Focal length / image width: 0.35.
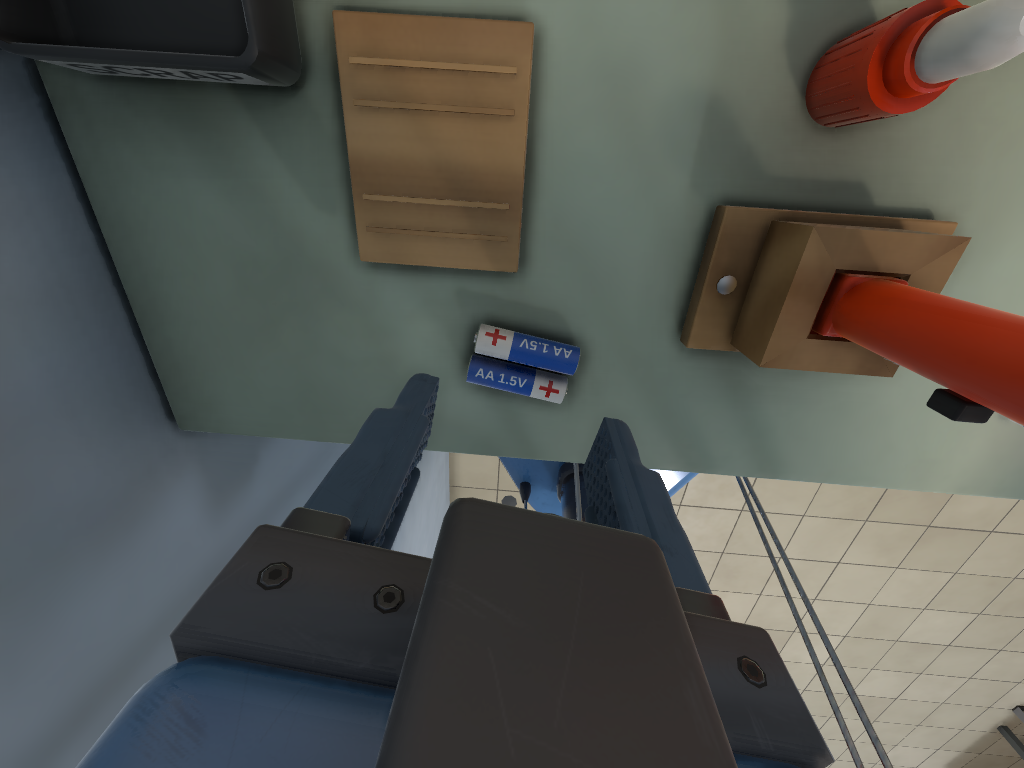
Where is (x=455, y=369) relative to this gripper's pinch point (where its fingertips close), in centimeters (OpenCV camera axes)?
(-3.0, -2.4, 4.4)

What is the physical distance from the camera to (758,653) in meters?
0.068

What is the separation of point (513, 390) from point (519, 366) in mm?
12

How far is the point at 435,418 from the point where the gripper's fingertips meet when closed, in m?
0.073

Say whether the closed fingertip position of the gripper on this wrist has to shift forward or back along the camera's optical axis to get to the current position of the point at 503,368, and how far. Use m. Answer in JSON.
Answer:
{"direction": "forward", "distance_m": 0.031}

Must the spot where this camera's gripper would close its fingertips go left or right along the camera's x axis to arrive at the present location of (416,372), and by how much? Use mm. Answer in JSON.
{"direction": "left", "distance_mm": 51}

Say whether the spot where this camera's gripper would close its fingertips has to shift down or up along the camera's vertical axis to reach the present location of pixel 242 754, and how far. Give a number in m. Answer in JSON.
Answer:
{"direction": "down", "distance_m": 0.023}

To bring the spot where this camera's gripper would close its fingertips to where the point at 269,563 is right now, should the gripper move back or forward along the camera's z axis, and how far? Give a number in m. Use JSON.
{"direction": "back", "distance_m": 0.096}

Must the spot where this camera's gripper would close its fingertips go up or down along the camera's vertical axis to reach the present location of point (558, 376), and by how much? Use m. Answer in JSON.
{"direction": "up", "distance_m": 0.021}

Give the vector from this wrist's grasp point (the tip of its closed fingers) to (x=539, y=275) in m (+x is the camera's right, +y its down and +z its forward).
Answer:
(0.011, -0.066, 0.020)

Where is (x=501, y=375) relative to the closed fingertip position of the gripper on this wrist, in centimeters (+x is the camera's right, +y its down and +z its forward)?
(-0.6, -2.1, 3.0)

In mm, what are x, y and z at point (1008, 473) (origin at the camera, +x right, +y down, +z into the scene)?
(272, 49, 212)

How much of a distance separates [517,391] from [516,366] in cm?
1.2

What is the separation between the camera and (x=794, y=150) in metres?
0.151

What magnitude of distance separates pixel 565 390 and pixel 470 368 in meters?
0.047

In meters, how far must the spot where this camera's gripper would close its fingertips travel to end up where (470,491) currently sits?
1.192

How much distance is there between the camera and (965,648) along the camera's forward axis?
1523mm

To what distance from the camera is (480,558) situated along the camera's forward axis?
0.046m

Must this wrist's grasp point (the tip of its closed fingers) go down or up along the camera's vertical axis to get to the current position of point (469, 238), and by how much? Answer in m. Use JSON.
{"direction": "up", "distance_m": 0.078}

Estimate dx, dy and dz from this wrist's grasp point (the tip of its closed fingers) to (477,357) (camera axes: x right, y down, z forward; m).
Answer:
(-0.018, -0.030, 0.032)
